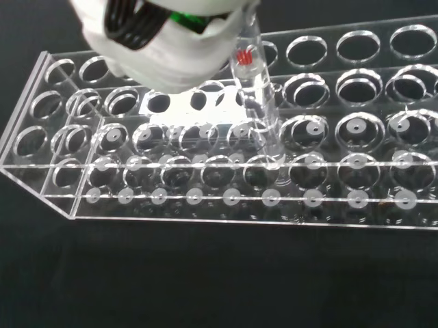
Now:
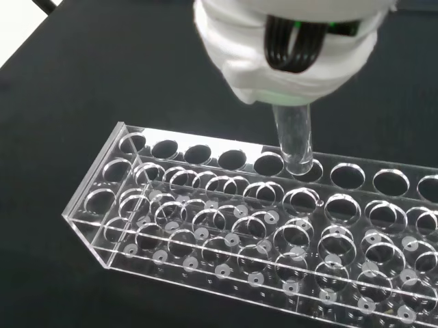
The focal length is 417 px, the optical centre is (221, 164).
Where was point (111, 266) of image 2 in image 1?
[77, 215]
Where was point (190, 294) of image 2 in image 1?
[165, 227]
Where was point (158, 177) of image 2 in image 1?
[99, 103]
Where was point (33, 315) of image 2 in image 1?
[3, 282]
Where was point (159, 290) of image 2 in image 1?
[131, 229]
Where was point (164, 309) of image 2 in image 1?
[139, 248]
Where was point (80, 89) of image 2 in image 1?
[17, 39]
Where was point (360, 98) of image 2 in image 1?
out of view
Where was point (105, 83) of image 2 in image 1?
[43, 27]
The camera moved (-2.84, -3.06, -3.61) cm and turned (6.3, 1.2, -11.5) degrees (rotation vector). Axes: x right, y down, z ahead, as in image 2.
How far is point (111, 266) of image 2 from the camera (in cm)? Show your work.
Match in image 1: (77, 215)
Lens distortion: small
Without the rotation = (77, 215) rotated by (-6.3, -1.2, 11.5) degrees = (53, 231)
Parallax in x = 53 − 111 = -58 px
Pixels from centre = 53 − 221 = -168 px
Depth = (focal length × move right − pixels from centre × move ahead) / parallax = (417 × (-2.84) − (-168) × (-3.61)) / (-58) = (-1184.28 − 606.48) / (-58) = -1790.76 / (-58) = 30.9 cm
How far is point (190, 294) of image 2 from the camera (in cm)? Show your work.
Match in image 1: (165, 227)
Lens distortion: small
Without the rotation = (165, 227) rotated by (-6.3, -1.2, 11.5) degrees = (138, 261)
Parallax in x = 138 − 190 = -52 px
Pixels from centre = 138 − 221 = -83 px
Depth = (focal length × move right − pixels from centre × move ahead) / parallax = (417 × (-2.84) − (-83) × (-3.61)) / (-52) = (-1184.28 − 299.63) / (-52) = -1483.91 / (-52) = 28.5 cm
